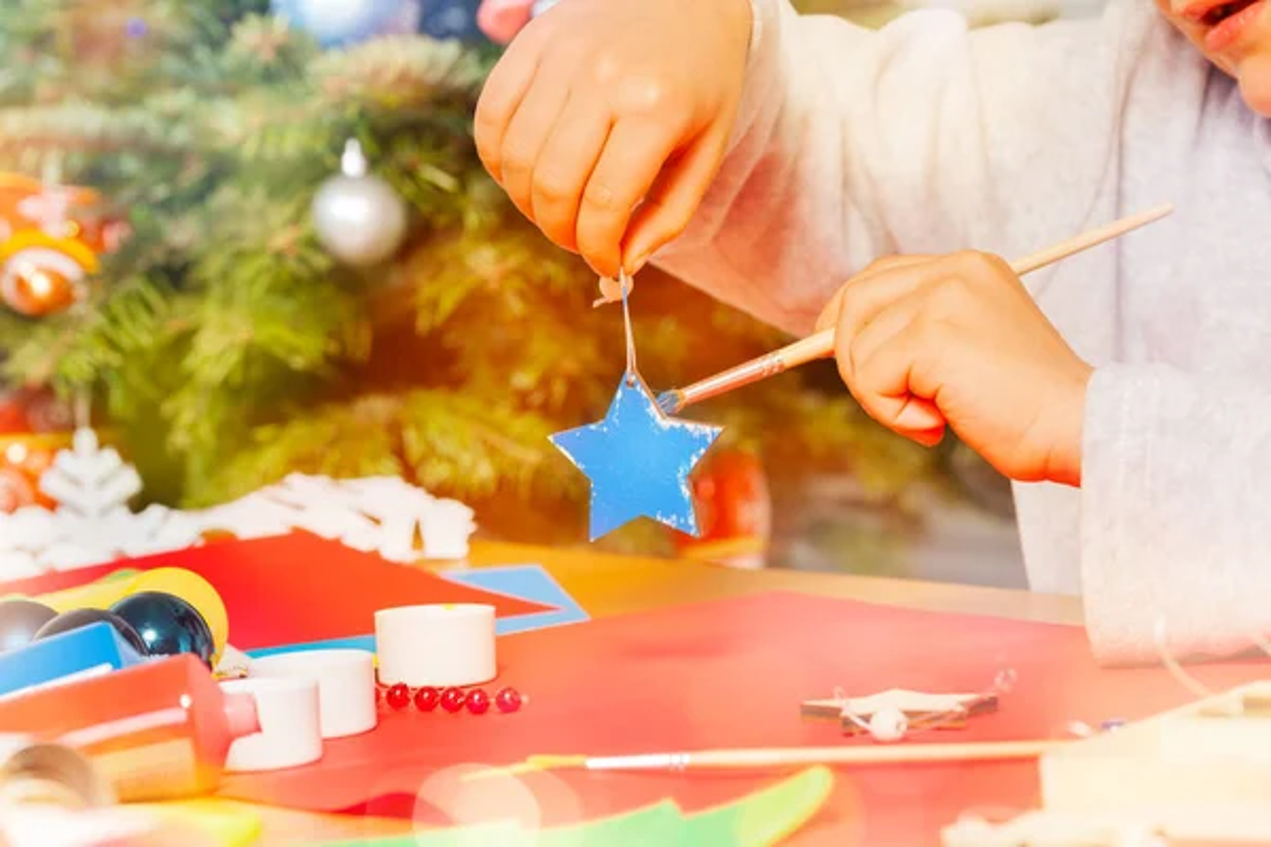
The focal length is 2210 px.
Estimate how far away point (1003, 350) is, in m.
0.684
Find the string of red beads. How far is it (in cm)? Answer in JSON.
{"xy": [448, 699], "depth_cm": 68.5}
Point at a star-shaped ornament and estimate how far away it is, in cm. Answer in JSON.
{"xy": [638, 460], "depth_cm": 71.9}
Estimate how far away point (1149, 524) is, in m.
0.663
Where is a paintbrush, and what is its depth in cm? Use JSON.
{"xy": [795, 759], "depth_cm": 60.9}
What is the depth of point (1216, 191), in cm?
88.1
